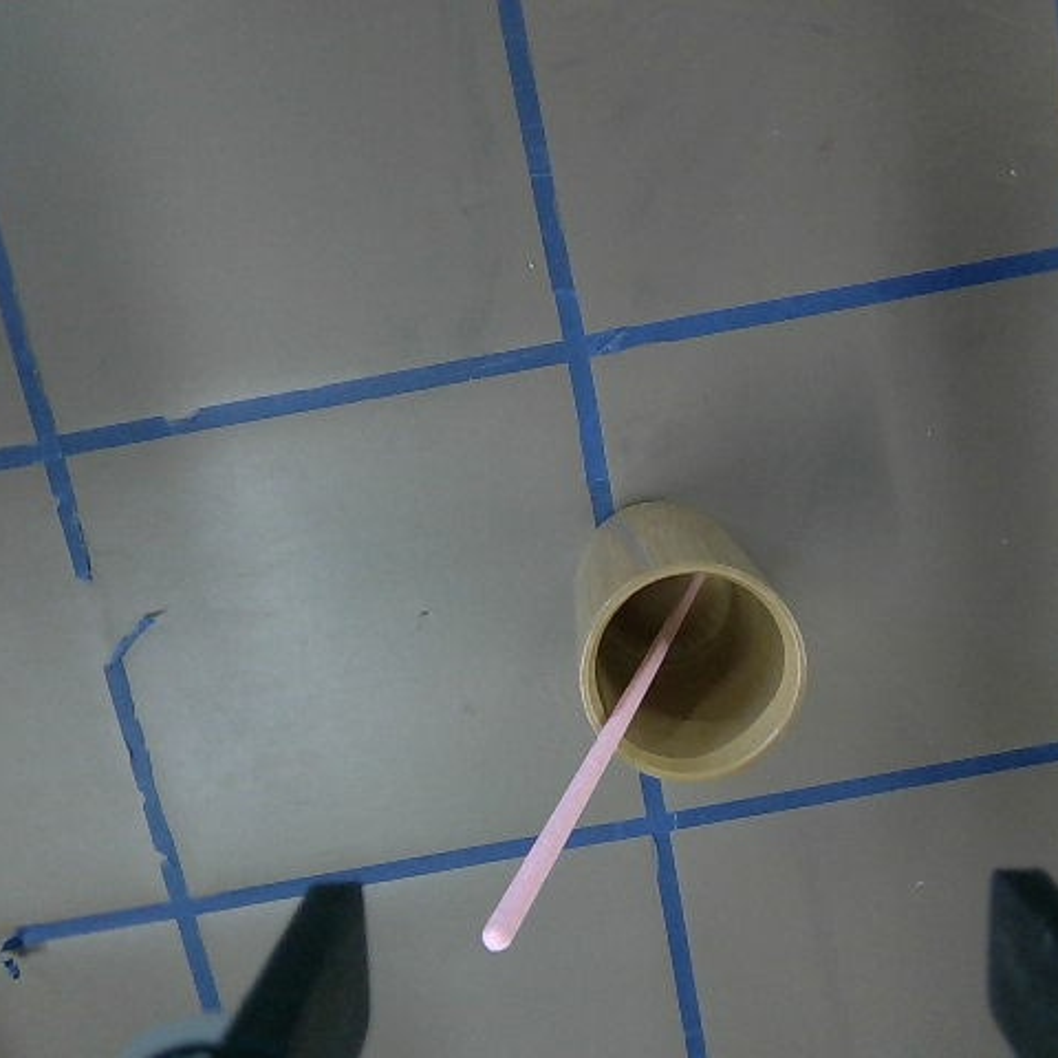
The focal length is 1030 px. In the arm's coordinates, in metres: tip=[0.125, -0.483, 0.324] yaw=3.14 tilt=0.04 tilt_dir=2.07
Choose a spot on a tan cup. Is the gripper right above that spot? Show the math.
Tan cup: at (726, 695)
Spot straight below the gripper: (619, 609)
Offset right in the image ~ 0.044 m
Offset up in the image ~ -0.049 m
Image right, in the arm's axes = (cos(yaw), sin(yaw)) = (cos(3.14), sin(3.14)) = (-1.000, 0.002)
Image up, in the arm's axes = (-sin(yaw), cos(yaw)) = (-0.002, -1.000)
Move = offset right * image right + offset up * image up = 0.044 * (-1.000, 0.002) + (-0.049) * (-0.002, -1.000) = (-0.044, 0.049) m
Goal = tip + move = (0.125, -0.483) + (-0.044, 0.049) = (0.081, -0.434) m
Distance to move = sqrt((-0.044)**2 + 0.049**2) = 0.066 m
Lined up (within 0.02 m)? 0.066 >= 0.02, so no
